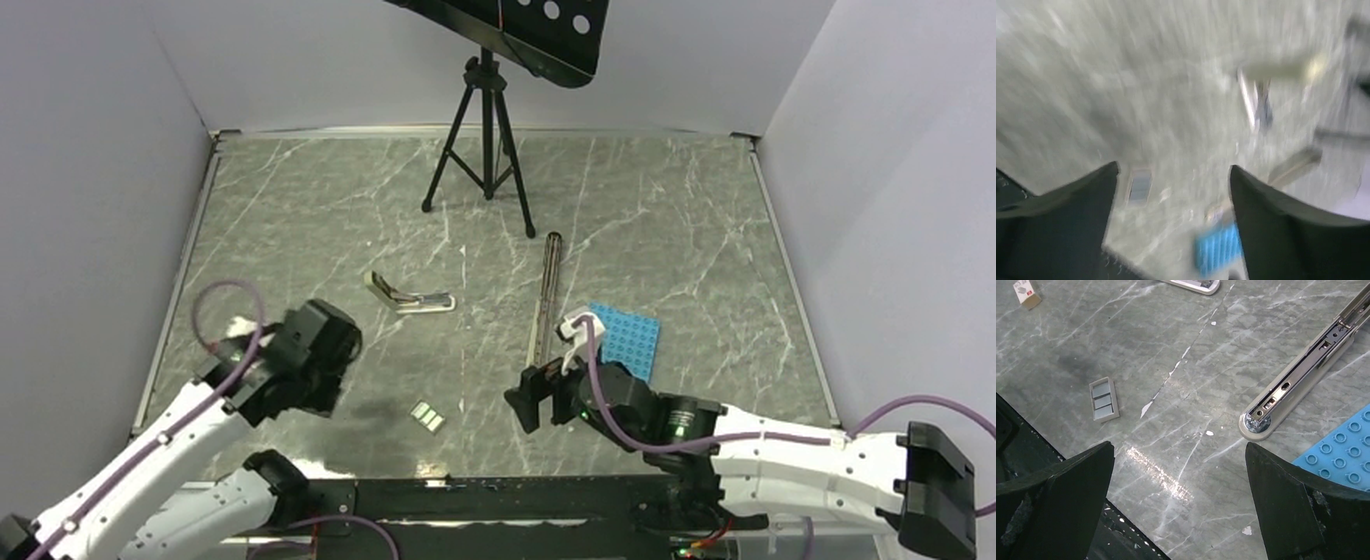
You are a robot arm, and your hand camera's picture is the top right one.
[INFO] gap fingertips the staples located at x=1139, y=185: 177 mm
